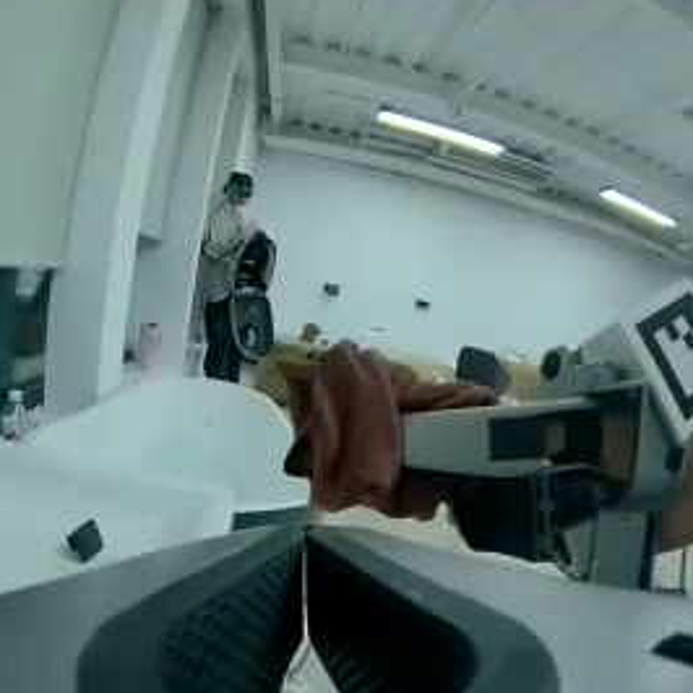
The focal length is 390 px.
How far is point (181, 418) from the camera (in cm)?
163.7
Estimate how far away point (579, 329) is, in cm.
446.8
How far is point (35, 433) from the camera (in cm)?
78.1
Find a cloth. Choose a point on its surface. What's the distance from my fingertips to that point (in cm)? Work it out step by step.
Where the fingertips would meet: pixel (319, 519), depth ≈ 11.0 cm
Cloth: pixel (353, 402), depth ≈ 20.3 cm
Ahead = object depth - fingertip depth = 20.3 - 11.0 = 9.3 cm
Right of the fingertips ≈ 2.3 cm
Down from the fingertips ≈ -2.0 cm
Total distance = √(ahead² + right² + down²) = √(9.3² + 2.3² + (-2.0)²) = 9.8 cm
